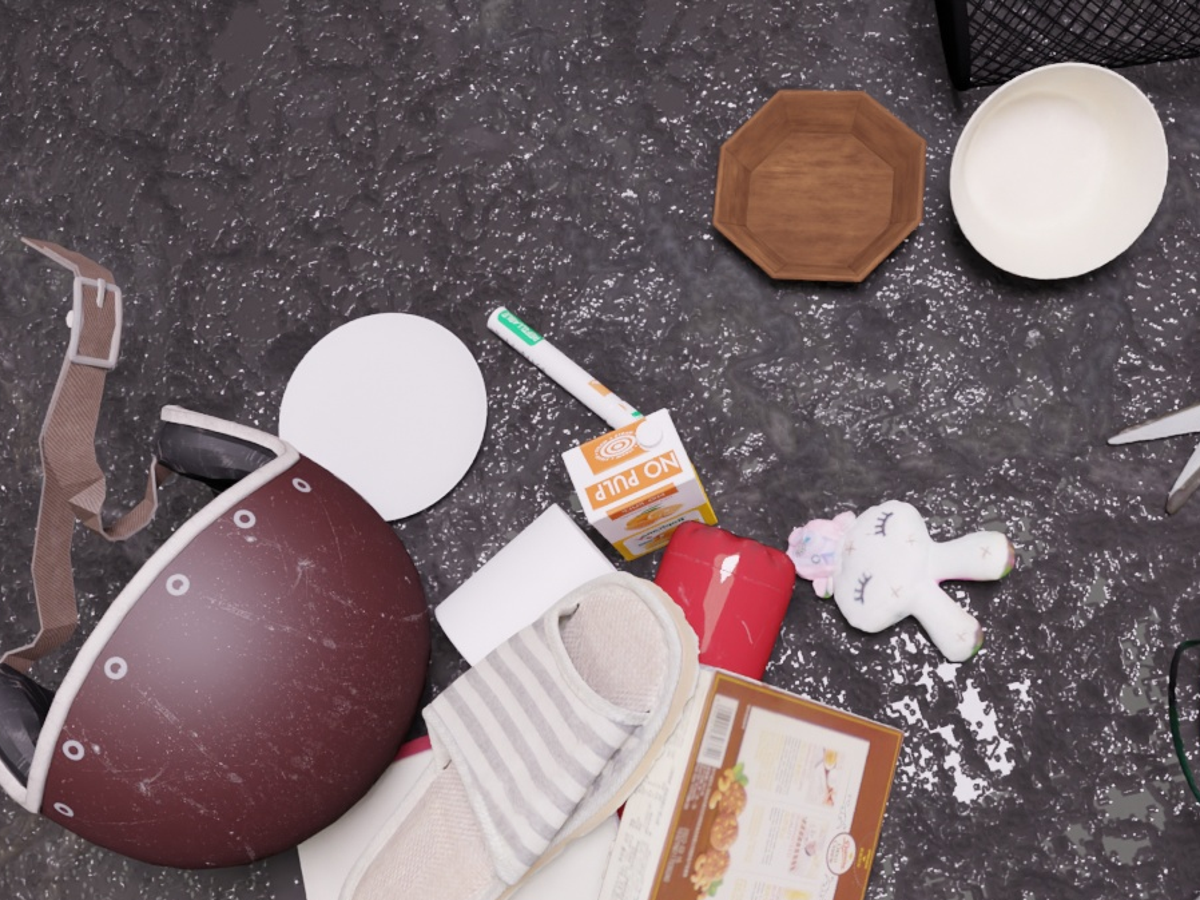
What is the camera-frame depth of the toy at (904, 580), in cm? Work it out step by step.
Edges: (788, 556), (976, 620)
Physical size across the view ~ 11.1 cm
Size in the image = sqrt((976 - 788)**2 + (620 - 556)**2) = 199 px
Focal length ~ 1230 px
Depth = focal length * physical size / size in the image = 1230 * 11.1 / 199 = 68.6 cm
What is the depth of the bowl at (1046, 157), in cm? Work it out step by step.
Edges: (949, 171), (1167, 171)
Physical size across the view ~ 12.3 cm
Size in the image = 1167 - 949 = 218 px
Depth = focal length * physical size / size in the image = 1230 * 12.3 / 218 = 69.4 cm
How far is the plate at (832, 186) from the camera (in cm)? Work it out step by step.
Edges: (715, 186), (924, 186)
Physical size across the view ~ 12.7 cm
Size in the image = 924 - 715 = 209 px
Depth = focal length * physical size / size in the image = 1230 * 12.7 / 209 = 74.7 cm
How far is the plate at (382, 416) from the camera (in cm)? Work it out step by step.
Edges: (311, 346), (467, 470)
Physical size across the view ~ 12.5 cm
Size in the image = sqrt((467 - 311)**2 + (470 - 346)**2) = 199 px
Depth = focal length * physical size / size in the image = 1230 * 12.5 / 199 = 77.3 cm
